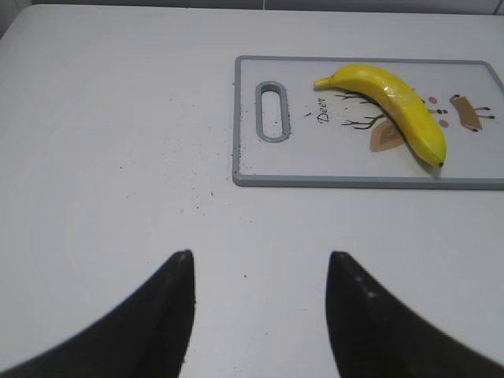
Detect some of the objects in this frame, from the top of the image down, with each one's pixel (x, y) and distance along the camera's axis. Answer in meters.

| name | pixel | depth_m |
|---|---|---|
| yellow banana | [407, 109] | 0.445 |
| gray cutting board | [335, 141] | 0.454 |

